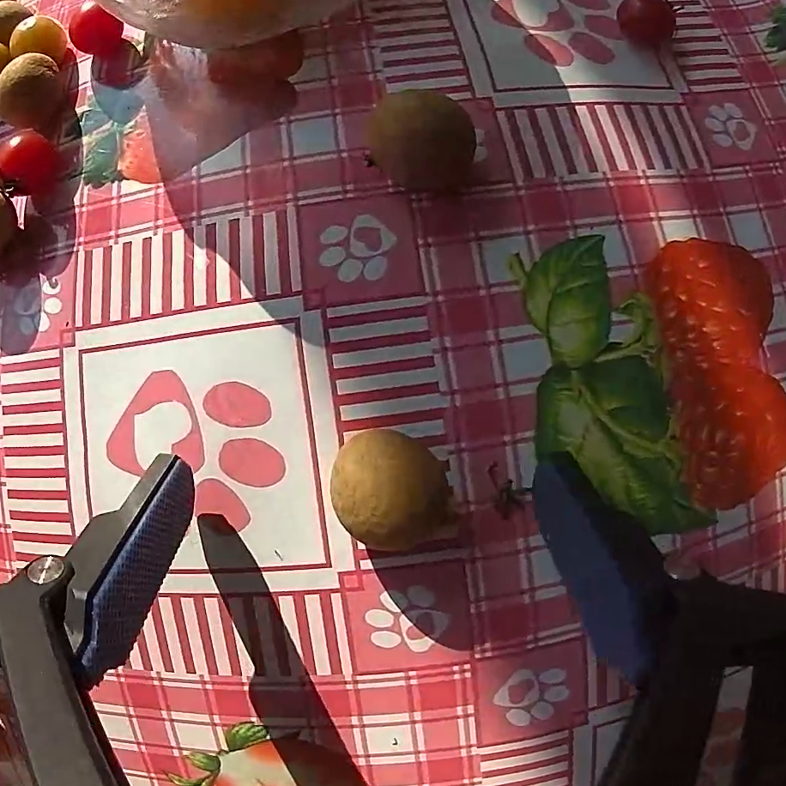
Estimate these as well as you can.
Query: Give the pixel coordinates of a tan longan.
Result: (x=391, y=491)
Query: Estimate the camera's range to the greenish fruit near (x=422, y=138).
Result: 4.7 inches
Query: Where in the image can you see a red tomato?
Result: (x=645, y=17)
